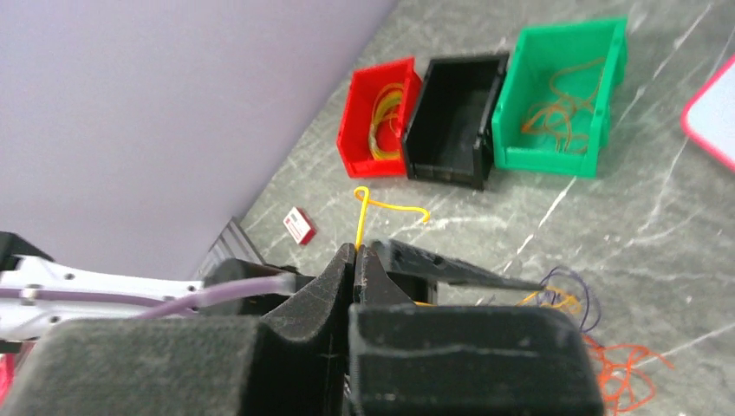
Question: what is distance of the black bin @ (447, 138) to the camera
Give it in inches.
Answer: 23.2 inches

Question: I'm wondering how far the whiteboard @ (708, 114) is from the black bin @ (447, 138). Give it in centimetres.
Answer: 30.9 centimetres

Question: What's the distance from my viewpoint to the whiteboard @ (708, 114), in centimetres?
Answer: 38.9 centimetres

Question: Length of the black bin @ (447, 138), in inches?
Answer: 7.1 inches

